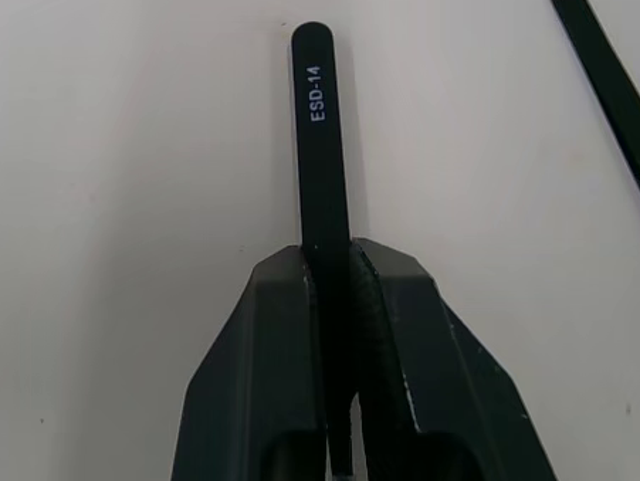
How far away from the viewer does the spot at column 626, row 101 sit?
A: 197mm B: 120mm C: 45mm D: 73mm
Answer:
B
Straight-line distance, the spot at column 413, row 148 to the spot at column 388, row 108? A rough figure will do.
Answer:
10mm.
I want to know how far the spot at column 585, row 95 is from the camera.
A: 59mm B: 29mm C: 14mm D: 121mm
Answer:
D
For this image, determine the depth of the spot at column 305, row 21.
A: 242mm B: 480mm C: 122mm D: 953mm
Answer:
C
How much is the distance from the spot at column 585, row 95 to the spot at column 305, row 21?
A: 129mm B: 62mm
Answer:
B
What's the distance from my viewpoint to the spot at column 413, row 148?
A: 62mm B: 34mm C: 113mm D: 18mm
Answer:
C
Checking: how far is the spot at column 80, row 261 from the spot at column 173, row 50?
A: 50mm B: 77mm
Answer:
A
